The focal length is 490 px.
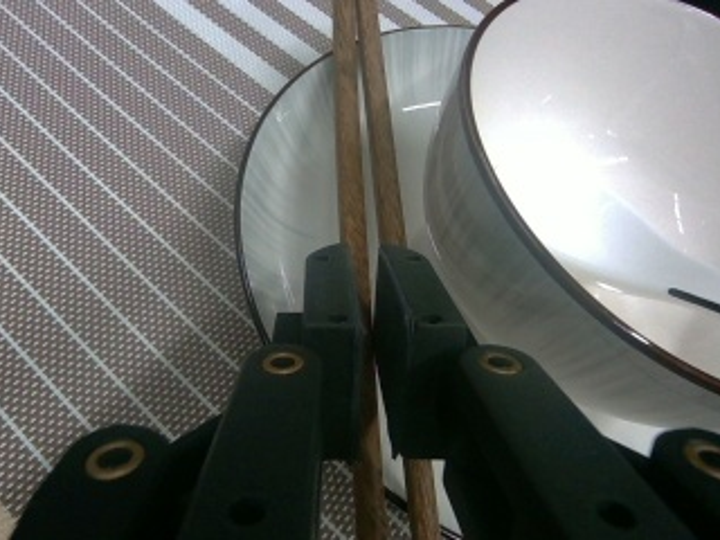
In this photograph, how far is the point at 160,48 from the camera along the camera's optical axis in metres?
0.19

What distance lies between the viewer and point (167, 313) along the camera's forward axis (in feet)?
0.46

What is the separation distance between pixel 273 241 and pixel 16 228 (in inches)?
3.23

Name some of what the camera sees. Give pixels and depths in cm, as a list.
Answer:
- white bowl [608, 169]: 14.6 cm
- white dark-edged plate [284, 190]: 14.8 cm

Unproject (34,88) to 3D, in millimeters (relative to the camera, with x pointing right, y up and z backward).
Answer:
(-119, 66, -166)

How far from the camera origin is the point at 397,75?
0.595 ft

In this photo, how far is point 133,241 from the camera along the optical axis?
0.15 meters

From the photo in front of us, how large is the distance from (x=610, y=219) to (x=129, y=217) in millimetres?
145

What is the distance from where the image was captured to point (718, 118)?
141 millimetres

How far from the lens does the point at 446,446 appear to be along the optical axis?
0.266 ft

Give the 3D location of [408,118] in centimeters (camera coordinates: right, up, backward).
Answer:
(1.8, 5.7, -18.4)

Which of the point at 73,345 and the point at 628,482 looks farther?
the point at 73,345

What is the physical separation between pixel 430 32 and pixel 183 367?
0.14 m

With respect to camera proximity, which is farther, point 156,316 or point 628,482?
point 156,316

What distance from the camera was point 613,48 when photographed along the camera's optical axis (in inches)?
5.48

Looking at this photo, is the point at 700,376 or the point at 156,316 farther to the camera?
the point at 156,316

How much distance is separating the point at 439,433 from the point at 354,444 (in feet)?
0.05

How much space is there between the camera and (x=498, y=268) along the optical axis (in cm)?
9.7
